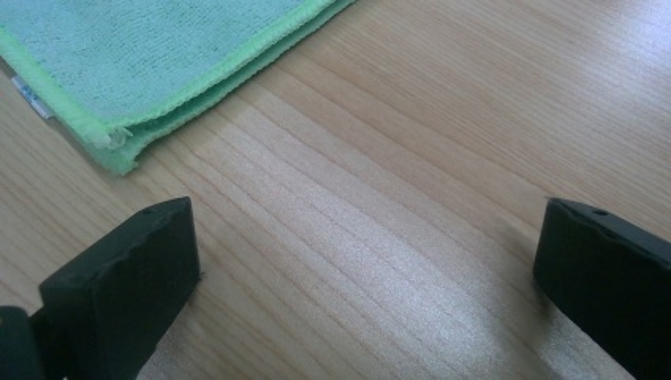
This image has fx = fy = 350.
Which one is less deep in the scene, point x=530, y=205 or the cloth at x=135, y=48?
The nearer one is point x=530, y=205.
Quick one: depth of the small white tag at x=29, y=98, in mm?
Roughly 124 mm from the viewpoint.
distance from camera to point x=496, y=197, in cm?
Looks like 10.7 cm.
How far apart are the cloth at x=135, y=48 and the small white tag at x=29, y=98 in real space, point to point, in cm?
About 4.1 cm apart.
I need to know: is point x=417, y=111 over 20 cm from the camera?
No
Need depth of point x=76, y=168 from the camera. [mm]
The depth is 111 mm.
